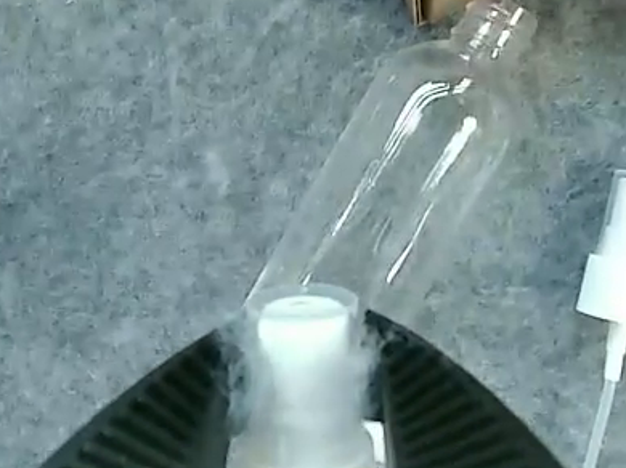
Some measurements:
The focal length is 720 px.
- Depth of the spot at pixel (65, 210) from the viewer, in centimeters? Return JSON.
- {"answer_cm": 23.3}
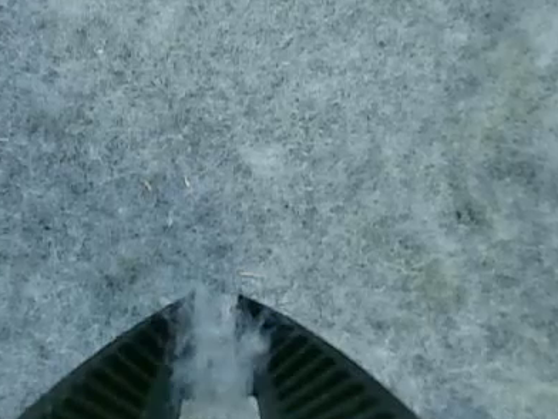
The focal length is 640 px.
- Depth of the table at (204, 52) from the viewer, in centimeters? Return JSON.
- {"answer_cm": 15.5}
